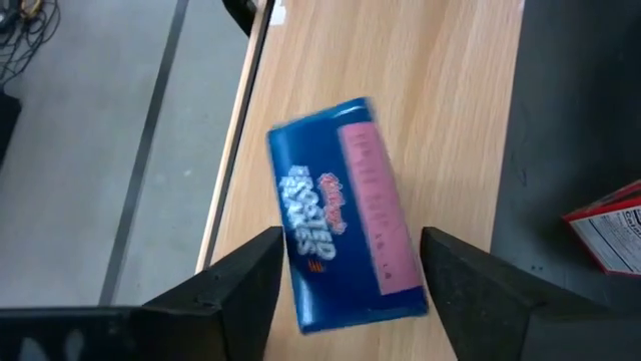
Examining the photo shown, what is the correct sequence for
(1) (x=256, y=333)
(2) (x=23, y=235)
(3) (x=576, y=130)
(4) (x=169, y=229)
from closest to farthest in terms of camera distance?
(1) (x=256, y=333) < (3) (x=576, y=130) < (4) (x=169, y=229) < (2) (x=23, y=235)

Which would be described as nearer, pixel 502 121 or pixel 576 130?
pixel 502 121

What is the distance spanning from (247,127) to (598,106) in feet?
0.867

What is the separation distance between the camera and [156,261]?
137.5 centimetres

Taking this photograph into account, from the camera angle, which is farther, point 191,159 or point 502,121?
point 191,159

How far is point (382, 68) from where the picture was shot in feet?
0.797

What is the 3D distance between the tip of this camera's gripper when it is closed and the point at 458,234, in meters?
0.124

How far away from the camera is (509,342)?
2.49 inches

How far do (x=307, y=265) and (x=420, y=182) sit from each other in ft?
0.449

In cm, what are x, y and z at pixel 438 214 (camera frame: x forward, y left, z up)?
(21.2, -7.5, -2.0)

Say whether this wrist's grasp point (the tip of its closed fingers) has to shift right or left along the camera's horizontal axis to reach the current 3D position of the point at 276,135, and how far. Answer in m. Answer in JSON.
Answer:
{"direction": "left", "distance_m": 0.027}

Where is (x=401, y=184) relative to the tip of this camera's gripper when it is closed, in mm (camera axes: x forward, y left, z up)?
(114, -43, 19)

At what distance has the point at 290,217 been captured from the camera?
110mm

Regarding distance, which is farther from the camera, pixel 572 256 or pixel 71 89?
pixel 71 89

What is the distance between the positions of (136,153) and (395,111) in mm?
1595

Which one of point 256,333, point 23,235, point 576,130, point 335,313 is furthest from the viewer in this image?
point 23,235

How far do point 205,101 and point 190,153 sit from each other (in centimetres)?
24.3

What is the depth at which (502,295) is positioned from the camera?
0.065 m

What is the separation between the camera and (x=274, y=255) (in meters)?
0.092

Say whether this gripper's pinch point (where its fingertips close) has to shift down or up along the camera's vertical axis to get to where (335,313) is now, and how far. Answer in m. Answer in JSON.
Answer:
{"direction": "down", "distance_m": 0.021}

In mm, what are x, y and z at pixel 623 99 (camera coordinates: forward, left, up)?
(227, -212, 59)

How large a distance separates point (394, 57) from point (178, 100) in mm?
1477

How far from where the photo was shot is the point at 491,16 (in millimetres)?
224

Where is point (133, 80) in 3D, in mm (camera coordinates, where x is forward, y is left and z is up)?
(1621, 956, 517)

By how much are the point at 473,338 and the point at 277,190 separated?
0.238 feet

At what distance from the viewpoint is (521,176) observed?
23.9 cm

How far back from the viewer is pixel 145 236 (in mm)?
1418
